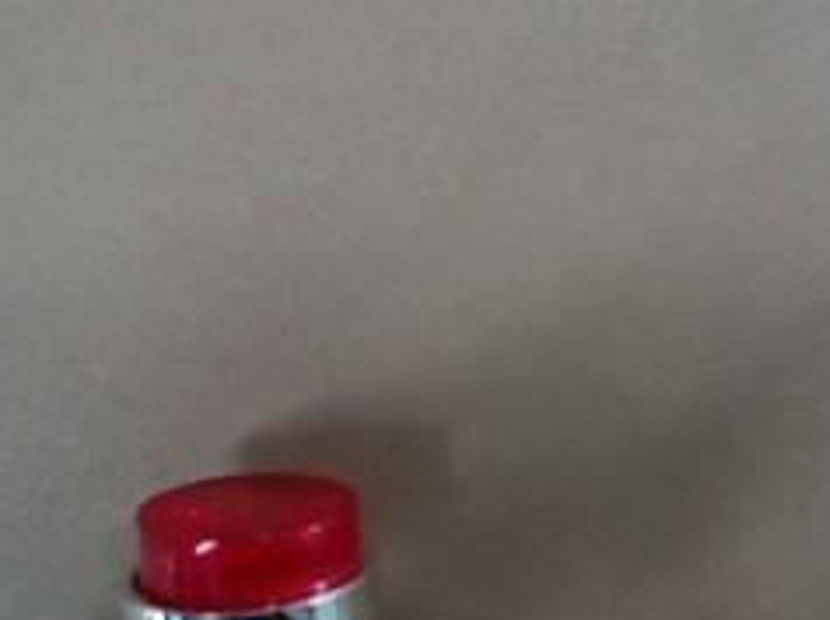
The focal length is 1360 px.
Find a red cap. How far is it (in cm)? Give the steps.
Location: (271, 537)
Edges: (141, 542), (358, 542)
Apparent size = 358 − 141 = 217 px
Physical size ≈ 2.2 cm
Depth = focal length × physical size / apparent size = 1360 × 2.2 / 217 = 13.8 cm
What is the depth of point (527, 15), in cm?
14.4
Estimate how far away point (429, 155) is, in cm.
14.6
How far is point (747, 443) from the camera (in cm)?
15.2
